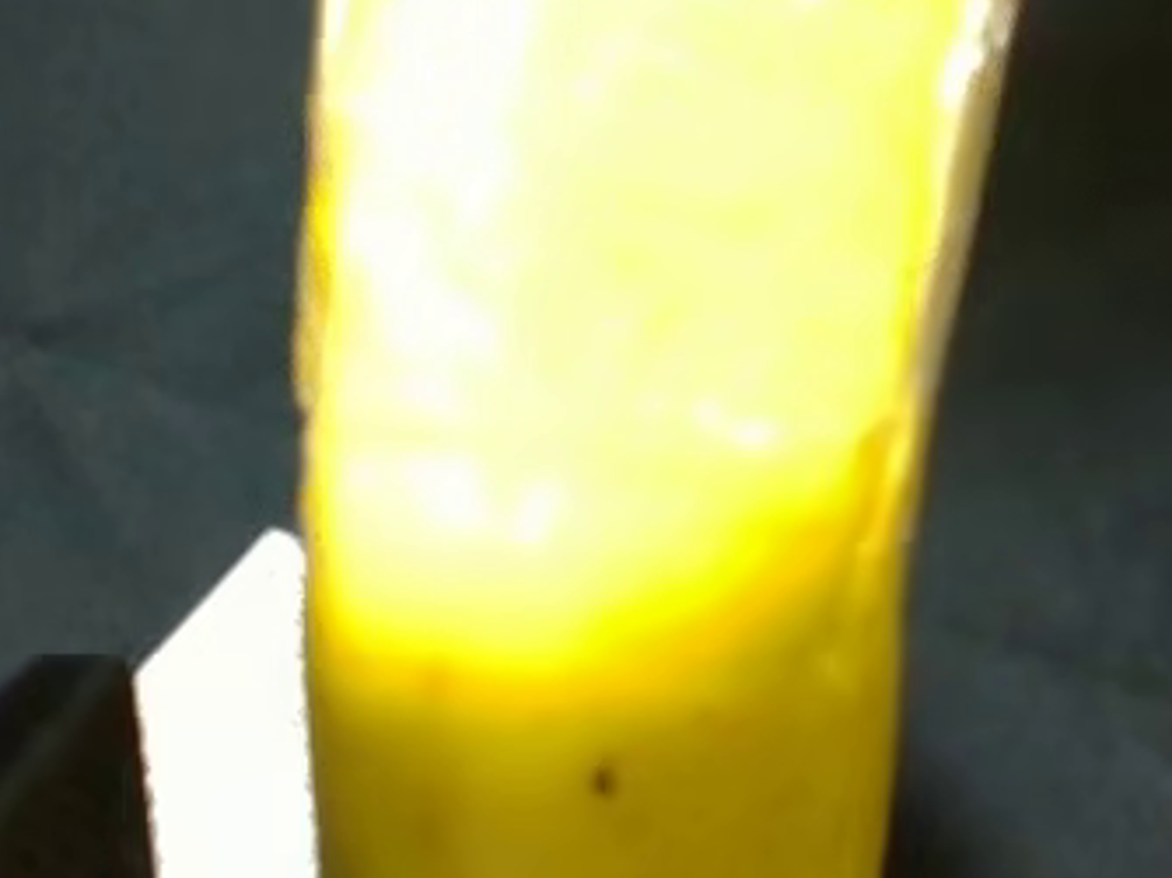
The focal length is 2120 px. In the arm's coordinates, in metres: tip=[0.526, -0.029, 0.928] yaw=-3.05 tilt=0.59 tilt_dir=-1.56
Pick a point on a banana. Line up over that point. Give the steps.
Banana: pixel (638, 302)
Where the gripper would land: (680, 792)
Offset right in the image ≈ -0.004 m
Offset up in the image ≈ 0.023 m
Image right, in the arm's axes = (cos(yaw), sin(yaw)) = (cos(-3.05), sin(-3.05)) = (-0.996, -0.091)
Image up, in the arm's axes = (-sin(yaw), cos(yaw)) = (0.091, -0.996)
Move = offset right × image right + offset up × image up = -0.004 × (-0.996, -0.091) + 0.023 × (0.091, -0.996) = (0.006, -0.023) m
Goal = tip + move = (0.526, -0.029) + (0.006, -0.023) = (0.532, -0.052) m
Distance to move = √(0.006² + (-0.023)²) = 0.024 m
Lined up already (within 0.02 m)? 0.024 ≥ 0.02, so no
